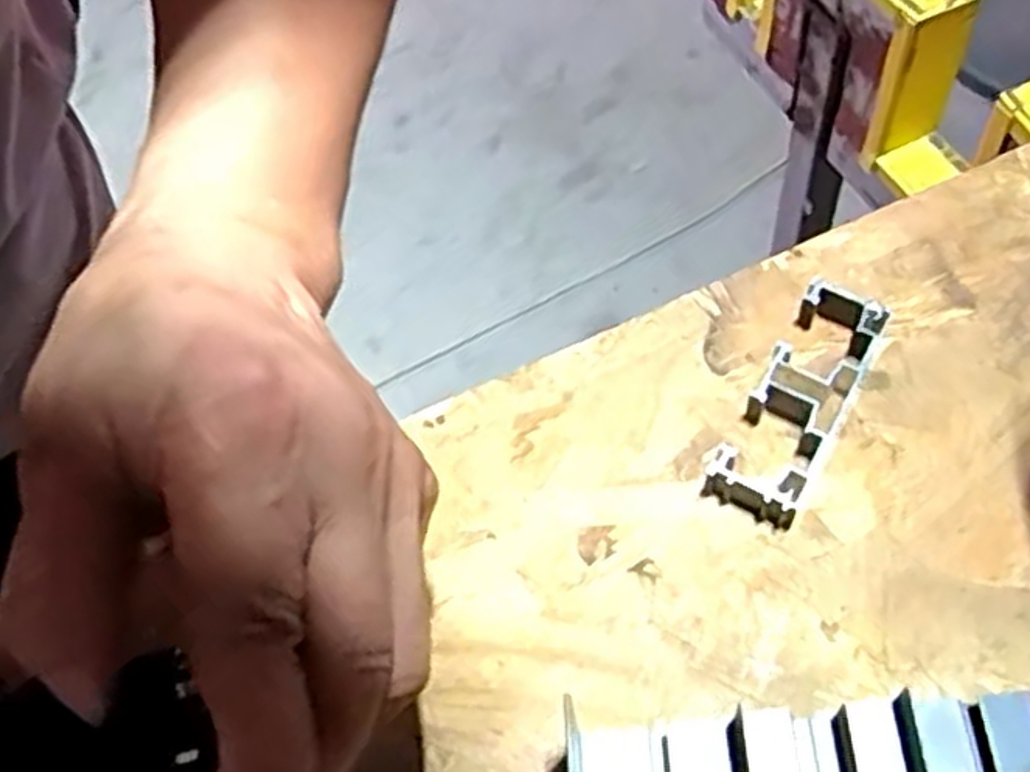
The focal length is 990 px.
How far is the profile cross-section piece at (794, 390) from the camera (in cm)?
34.8
